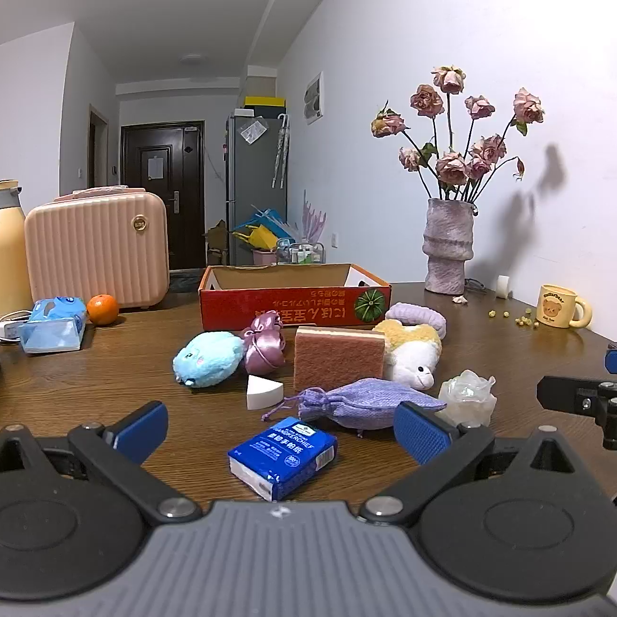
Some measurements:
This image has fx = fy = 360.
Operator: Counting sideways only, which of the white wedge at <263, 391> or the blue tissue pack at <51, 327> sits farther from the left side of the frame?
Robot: the white wedge
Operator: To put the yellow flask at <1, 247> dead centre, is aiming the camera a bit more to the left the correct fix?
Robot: yes
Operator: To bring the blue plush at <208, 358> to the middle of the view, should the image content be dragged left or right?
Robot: right
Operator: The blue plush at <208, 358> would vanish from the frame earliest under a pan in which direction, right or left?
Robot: right
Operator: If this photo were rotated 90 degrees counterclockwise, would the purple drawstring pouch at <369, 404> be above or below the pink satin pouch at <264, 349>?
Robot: above
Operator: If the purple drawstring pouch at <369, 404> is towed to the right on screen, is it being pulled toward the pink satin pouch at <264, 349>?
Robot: no
